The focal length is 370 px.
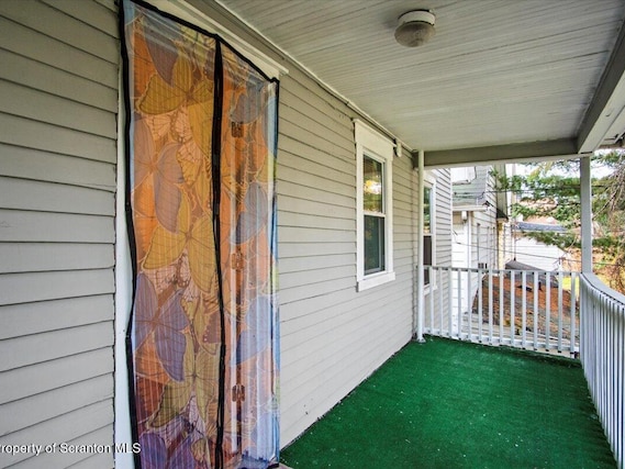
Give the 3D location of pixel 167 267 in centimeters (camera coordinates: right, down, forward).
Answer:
(-67, 15, 169)

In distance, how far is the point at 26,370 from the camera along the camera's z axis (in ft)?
3.95

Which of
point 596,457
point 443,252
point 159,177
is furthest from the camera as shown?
point 443,252

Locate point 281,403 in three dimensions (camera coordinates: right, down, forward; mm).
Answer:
(-211, 1150, 2533)

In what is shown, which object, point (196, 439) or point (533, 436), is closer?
point (196, 439)

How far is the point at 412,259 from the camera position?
546 centimetres

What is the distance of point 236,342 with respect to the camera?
6.78 feet

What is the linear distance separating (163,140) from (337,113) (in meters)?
2.01

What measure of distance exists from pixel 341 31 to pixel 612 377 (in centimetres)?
293

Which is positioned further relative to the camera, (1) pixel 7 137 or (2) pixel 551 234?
(2) pixel 551 234

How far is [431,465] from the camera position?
244 cm

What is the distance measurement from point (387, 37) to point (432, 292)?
4.15 meters

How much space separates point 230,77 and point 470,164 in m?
4.12

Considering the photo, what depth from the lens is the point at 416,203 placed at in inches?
218

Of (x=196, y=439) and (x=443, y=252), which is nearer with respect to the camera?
(x=196, y=439)

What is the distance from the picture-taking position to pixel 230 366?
79.8 inches

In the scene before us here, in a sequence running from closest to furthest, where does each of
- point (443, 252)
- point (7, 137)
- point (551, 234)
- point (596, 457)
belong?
point (7, 137) < point (596, 457) < point (443, 252) < point (551, 234)

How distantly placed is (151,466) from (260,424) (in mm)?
754

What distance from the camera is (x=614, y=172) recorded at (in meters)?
7.52

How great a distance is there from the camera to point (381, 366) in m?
4.28

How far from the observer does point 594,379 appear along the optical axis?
3476mm

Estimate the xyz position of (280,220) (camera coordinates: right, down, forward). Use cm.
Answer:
(-21, -10, 248)

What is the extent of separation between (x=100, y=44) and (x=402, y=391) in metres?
3.55
